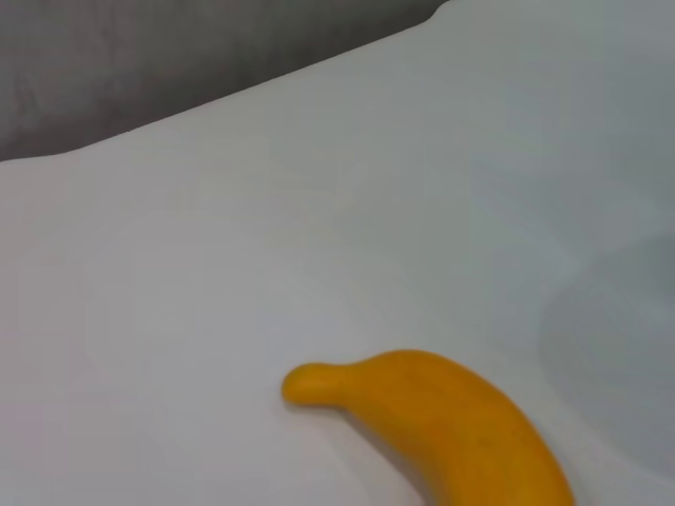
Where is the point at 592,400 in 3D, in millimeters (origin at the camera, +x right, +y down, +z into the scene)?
(94, 52, 232)

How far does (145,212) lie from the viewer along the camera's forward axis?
0.36 meters

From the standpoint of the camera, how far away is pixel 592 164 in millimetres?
348

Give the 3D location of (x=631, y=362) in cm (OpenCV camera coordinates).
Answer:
(11.3, 4.0, 24.4)

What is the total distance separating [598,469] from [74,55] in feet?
1.27

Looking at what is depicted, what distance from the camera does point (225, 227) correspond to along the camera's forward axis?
13.35 inches

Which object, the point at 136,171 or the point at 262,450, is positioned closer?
the point at 262,450

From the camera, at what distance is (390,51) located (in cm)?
49.3

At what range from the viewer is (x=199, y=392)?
254 millimetres

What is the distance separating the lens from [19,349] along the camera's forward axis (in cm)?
28.5

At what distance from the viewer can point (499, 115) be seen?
0.40 m

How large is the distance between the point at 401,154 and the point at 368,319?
0.14m

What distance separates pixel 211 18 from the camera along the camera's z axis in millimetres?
463

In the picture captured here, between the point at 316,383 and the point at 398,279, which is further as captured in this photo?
the point at 398,279

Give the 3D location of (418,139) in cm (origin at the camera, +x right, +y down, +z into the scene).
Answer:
(5.3, -7.0, 38.8)

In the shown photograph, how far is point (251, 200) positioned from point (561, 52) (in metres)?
0.26

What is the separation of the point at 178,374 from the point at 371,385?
8.6 cm

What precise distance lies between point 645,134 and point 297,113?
0.692ft

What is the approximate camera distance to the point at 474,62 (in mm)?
463

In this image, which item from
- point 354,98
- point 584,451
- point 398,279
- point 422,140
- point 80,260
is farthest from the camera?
point 354,98

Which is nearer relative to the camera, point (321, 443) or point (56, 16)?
point (321, 443)

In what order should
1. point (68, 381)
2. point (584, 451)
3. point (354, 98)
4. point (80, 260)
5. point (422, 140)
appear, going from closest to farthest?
point (584, 451) → point (68, 381) → point (80, 260) → point (422, 140) → point (354, 98)

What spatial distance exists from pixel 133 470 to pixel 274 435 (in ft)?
0.17
